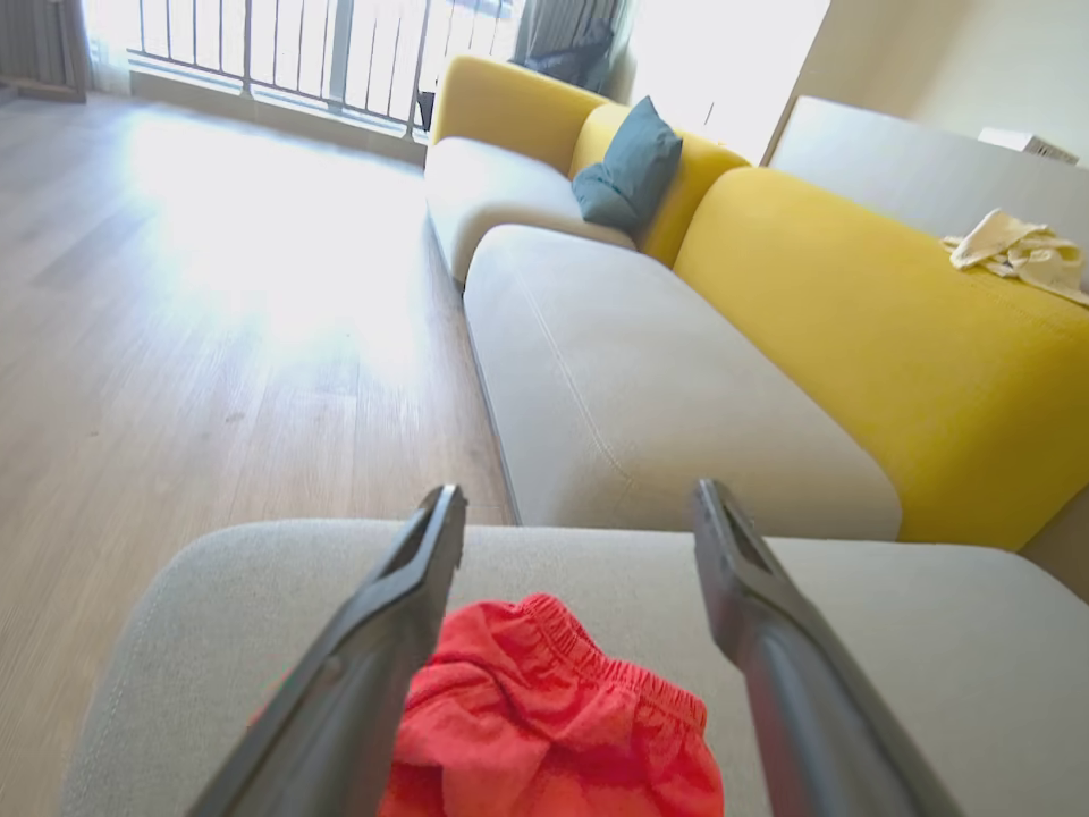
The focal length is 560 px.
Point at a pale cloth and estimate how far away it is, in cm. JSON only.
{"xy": [1027, 255], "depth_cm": 84.1}
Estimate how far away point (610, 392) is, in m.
0.821
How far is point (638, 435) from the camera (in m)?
0.742
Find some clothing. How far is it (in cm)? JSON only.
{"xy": [550, 725], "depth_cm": 25.7}
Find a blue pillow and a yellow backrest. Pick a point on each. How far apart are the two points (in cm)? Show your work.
Blue pillow: at (631, 170), depth ~ 165.5 cm
Yellow backrest: at (902, 329), depth ~ 90.3 cm
Gap in the image plane ~ 67.8 cm
Depth gap = 165.5 - 90.3 = 75.2 cm
Total distance = sqrt(gap in the image plane**2 + depth gap**2) = sqrt(67.8**2 + 75.2**2) = 101.3 cm
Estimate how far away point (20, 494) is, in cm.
78.9
